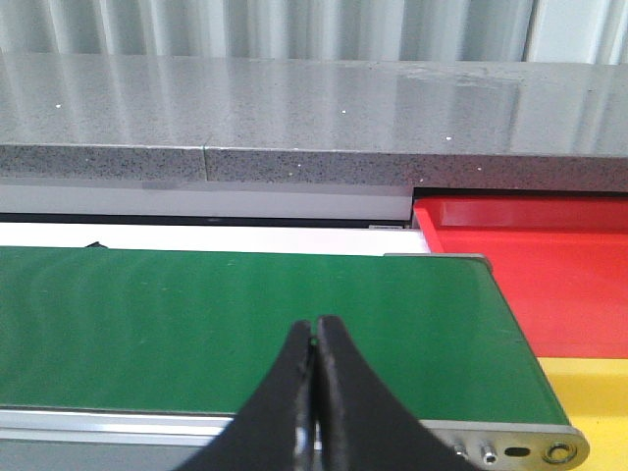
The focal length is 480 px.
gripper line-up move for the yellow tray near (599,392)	right: 7.1in, down: 5.5in
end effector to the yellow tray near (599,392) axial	6.2in
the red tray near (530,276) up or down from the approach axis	down
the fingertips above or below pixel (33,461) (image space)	above
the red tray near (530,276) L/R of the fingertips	right
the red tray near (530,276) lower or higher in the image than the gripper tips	higher
